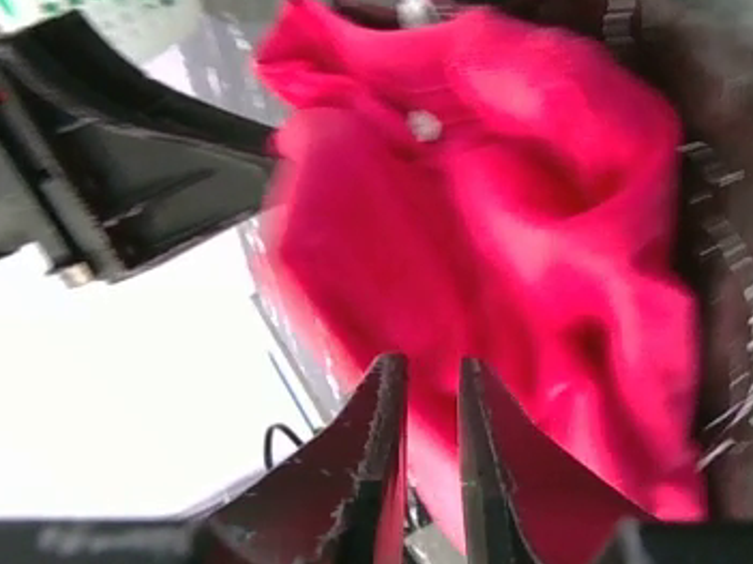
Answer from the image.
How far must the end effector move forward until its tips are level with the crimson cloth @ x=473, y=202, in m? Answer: 0.054
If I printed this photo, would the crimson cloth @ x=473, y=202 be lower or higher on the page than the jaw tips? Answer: Higher
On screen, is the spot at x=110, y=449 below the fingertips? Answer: Yep
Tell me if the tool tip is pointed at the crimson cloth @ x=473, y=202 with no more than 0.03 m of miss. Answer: Yep
